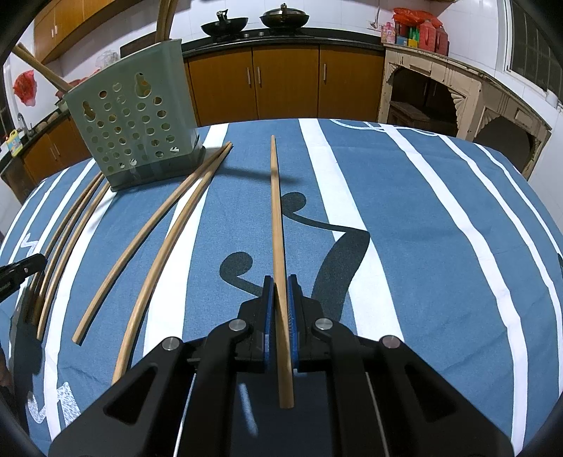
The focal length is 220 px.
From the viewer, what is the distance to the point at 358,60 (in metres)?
0.95

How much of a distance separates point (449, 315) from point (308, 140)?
24.1 centimetres

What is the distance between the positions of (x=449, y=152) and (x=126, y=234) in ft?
1.49

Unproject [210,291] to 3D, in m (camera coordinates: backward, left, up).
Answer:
(-0.133, 0.046, -0.041)

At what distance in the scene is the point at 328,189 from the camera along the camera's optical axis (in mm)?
195

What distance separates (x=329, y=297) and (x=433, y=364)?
0.283 feet

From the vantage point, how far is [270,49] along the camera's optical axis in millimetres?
919

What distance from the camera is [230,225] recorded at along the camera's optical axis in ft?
0.56

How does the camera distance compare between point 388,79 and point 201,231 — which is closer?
point 201,231

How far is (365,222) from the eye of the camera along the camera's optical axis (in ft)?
0.55

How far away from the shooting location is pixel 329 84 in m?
1.09

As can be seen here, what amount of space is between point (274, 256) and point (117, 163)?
0.690ft

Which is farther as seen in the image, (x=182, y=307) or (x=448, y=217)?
(x=448, y=217)

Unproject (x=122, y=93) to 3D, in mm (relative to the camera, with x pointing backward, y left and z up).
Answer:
(-130, 146, 124)

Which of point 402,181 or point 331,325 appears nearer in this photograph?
point 331,325

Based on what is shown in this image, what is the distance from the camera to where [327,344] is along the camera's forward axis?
71 millimetres

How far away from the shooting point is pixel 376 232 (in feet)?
0.52

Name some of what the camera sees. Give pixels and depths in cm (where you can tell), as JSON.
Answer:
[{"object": "table", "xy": [439, 246], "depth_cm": 14.8}, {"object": "pale wooden stand", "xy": [469, 89]}, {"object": "holder", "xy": [137, 123], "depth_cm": 16.1}]
